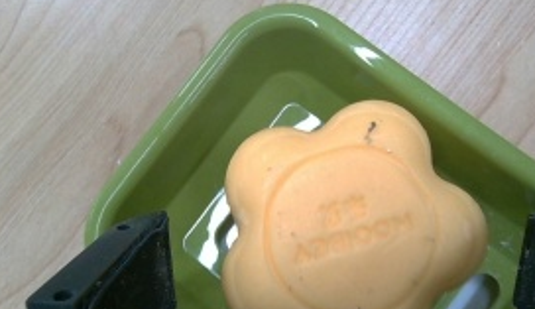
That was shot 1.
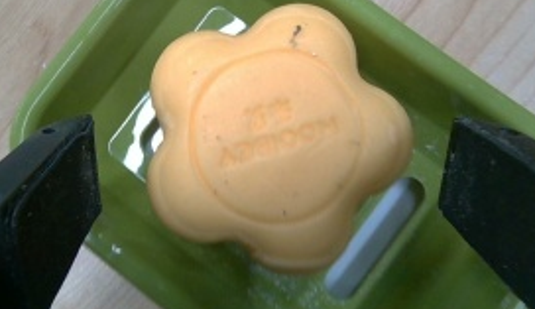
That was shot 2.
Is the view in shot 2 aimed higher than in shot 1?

no

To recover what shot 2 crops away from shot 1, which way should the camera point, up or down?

up

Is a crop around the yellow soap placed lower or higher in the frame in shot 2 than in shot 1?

higher

